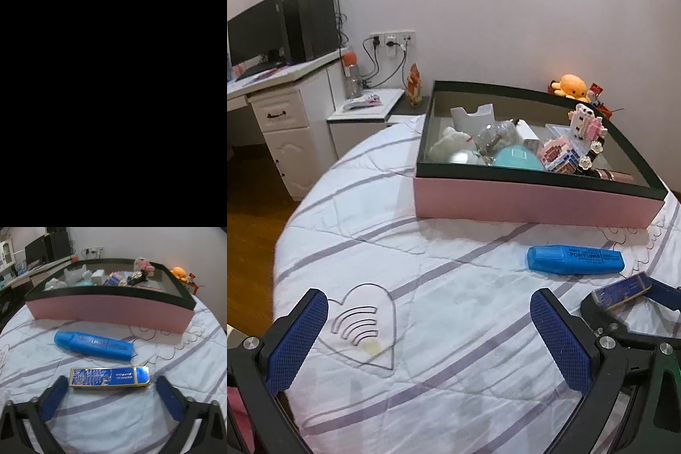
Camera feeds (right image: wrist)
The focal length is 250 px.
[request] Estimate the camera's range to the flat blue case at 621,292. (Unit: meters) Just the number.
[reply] 0.162
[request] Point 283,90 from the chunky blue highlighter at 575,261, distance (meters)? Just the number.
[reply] 1.074
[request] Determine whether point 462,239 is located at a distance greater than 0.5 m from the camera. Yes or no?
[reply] No.
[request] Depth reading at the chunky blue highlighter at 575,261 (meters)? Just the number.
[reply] 0.187
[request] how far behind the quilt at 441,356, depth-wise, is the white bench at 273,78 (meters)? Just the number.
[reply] 0.488
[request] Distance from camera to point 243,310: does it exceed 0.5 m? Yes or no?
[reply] Yes.
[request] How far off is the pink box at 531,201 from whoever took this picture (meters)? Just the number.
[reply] 0.206
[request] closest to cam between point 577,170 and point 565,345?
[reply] point 565,345
